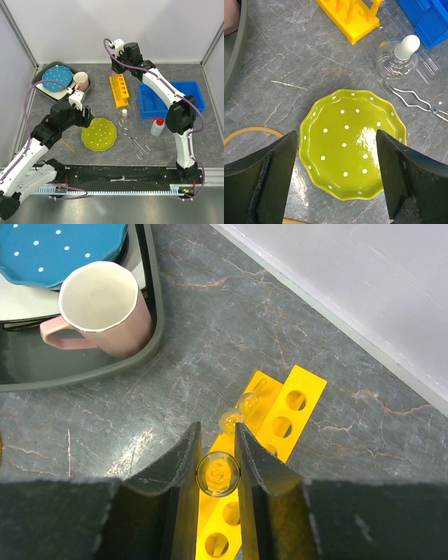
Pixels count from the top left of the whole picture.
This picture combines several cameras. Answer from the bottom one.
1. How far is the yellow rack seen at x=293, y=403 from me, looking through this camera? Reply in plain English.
From where the picture was taken, the yellow rack seen at x=293, y=403 is about 28.9 cm away.
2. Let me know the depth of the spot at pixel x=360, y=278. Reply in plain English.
The distance from the camera to the spot at pixel x=360, y=278 is 34.2 cm.
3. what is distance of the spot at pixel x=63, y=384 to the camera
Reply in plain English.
From the look of it, the spot at pixel x=63, y=384 is 31.7 cm from the camera.
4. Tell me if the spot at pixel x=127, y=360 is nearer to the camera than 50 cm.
yes
